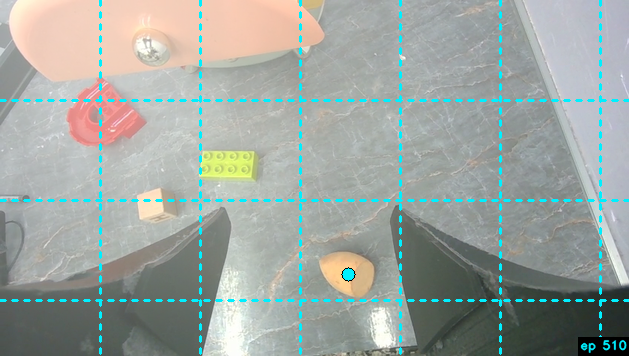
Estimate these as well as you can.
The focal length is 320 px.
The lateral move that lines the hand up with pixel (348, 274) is 0.03 metres to the right.
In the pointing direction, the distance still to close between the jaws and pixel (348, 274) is 0.04 metres.
